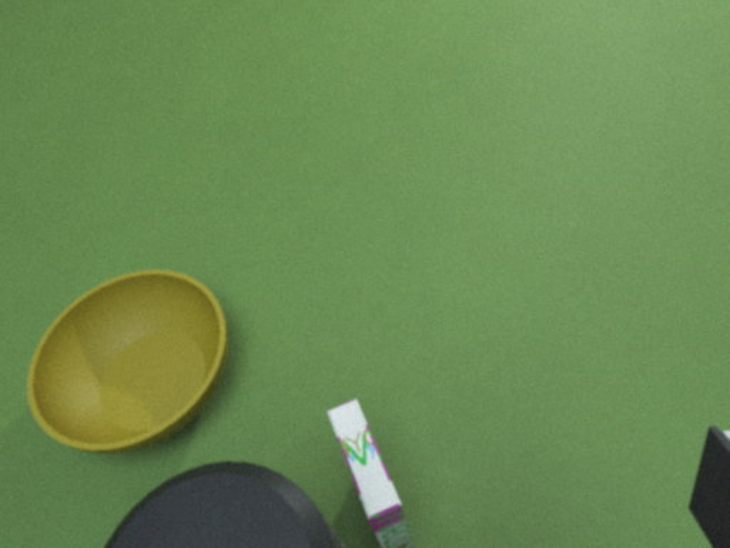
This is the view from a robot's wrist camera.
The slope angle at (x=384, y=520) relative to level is 89°.
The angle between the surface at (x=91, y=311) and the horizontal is 71°.
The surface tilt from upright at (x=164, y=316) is 44°.
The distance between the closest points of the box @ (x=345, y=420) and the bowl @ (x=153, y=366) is 6.8 centimeters.
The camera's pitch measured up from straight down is 37°.
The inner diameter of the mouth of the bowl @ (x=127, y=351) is 8.8 centimeters.
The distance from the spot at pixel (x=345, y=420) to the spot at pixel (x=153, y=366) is 14.5 centimeters.
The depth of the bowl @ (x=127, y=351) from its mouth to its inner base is 2.9 centimeters.
